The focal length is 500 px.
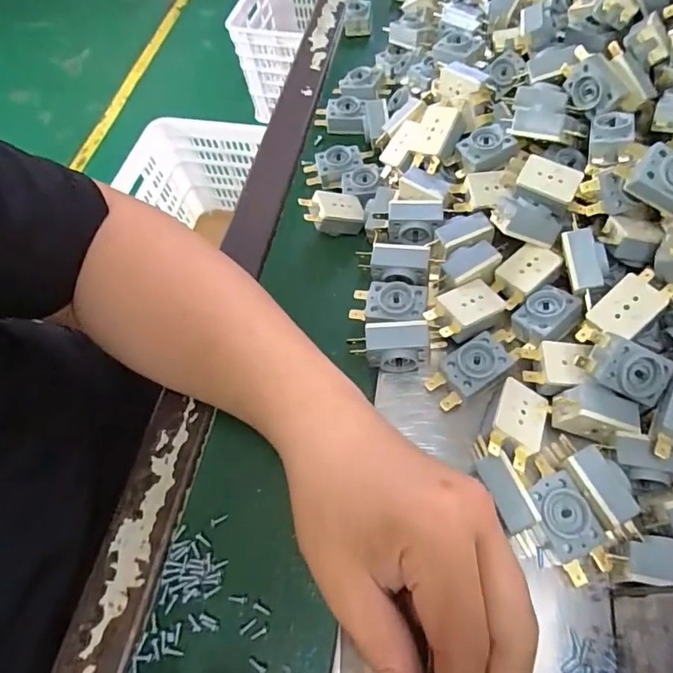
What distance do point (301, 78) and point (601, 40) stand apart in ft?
0.907

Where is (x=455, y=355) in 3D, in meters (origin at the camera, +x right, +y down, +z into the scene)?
(0.070, 0.010, 0.284)

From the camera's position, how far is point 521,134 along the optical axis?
323 millimetres

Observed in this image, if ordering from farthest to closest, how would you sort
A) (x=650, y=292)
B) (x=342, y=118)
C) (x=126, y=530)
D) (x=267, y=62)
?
(x=267, y=62) > (x=342, y=118) > (x=126, y=530) > (x=650, y=292)

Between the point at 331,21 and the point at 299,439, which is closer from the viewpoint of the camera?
the point at 299,439

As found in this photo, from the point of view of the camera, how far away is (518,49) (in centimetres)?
36.7

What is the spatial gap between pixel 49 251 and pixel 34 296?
28 mm

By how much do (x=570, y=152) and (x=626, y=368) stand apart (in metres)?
0.163

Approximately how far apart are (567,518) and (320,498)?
12.2 centimetres

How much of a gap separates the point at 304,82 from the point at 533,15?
0.223 meters

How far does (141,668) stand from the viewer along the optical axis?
276mm

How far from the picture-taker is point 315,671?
10.33 inches

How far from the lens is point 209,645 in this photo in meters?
0.275

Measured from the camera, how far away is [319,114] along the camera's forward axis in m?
0.447

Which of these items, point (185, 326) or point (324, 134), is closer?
point (185, 326)

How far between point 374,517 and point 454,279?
158 millimetres

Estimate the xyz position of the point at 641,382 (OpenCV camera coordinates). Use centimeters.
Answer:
(15.7, 2.3, 24.3)

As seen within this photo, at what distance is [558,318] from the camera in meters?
0.281

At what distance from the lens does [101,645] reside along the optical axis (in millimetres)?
281

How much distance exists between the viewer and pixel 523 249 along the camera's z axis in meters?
0.308

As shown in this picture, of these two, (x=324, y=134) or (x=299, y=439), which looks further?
(x=324, y=134)

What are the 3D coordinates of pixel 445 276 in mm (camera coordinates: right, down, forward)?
(69, -39, 306)

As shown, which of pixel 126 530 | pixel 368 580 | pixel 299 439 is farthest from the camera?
pixel 126 530
